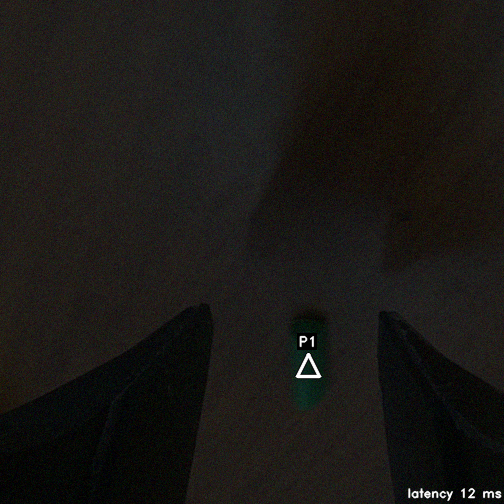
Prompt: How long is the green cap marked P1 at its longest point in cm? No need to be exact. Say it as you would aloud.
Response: Three centimetres.

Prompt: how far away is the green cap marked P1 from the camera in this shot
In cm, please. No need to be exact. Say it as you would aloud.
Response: Seventeen centimetres.

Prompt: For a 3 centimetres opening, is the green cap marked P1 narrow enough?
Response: Yes.

